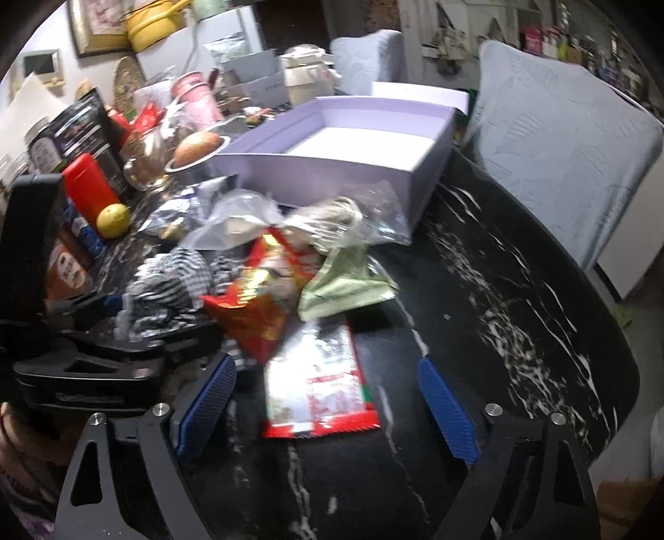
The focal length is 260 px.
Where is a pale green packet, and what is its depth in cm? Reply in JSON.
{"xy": [344, 283], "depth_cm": 14.3}
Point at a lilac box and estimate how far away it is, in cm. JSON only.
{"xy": [326, 145], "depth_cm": 32.5}
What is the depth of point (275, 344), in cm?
14.6
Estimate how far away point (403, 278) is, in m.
0.174
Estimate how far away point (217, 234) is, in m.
0.191
